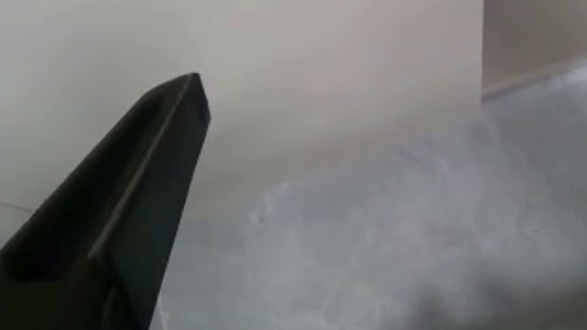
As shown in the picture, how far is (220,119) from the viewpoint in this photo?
476 millimetres

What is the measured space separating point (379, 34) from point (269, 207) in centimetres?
36.8

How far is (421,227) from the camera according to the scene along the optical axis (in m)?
0.698

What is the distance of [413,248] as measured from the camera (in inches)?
27.33

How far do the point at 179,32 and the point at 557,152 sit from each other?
0.501 meters

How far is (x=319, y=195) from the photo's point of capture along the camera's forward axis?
0.733 metres

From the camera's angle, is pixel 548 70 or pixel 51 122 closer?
pixel 51 122

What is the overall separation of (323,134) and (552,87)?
322 mm

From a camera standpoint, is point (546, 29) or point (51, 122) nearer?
point (51, 122)

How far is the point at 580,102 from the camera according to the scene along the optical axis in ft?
2.260

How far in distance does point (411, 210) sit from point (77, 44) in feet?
1.511

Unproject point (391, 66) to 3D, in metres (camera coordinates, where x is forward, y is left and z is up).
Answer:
(0.464, -0.075, 0.076)

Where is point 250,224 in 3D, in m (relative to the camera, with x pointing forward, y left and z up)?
(0.743, 0.047, -0.068)

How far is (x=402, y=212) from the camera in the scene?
70.7 centimetres

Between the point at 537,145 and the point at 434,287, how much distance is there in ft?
0.671

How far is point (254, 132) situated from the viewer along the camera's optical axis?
1.701ft

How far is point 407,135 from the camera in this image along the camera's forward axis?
0.637m

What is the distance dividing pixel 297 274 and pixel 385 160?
0.545 ft

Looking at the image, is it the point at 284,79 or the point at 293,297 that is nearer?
the point at 284,79

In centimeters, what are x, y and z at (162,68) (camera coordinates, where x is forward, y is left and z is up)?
(37.9, 7.7, 5.8)

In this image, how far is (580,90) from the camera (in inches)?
27.25
